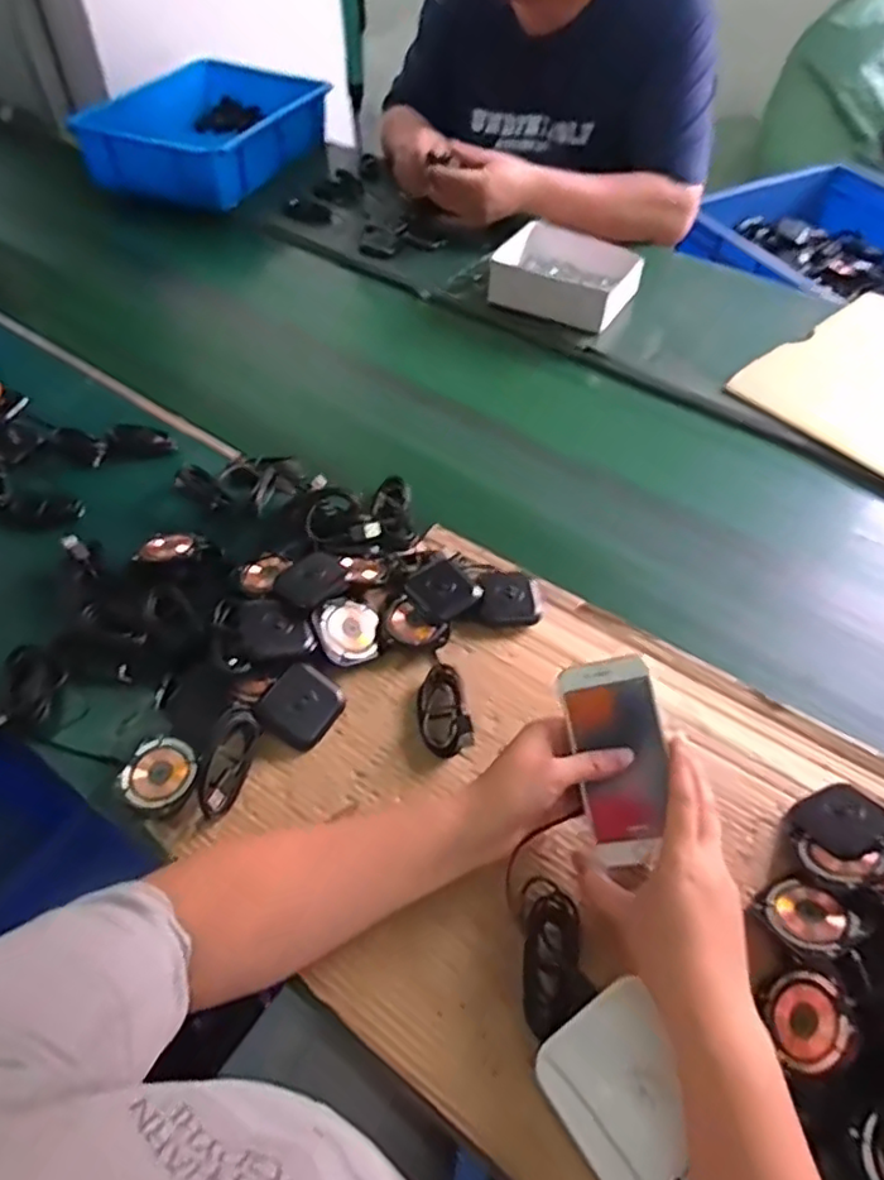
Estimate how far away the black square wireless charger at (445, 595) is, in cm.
63.4
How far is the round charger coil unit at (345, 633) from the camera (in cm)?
60.3
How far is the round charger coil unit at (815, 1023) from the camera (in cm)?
42.5
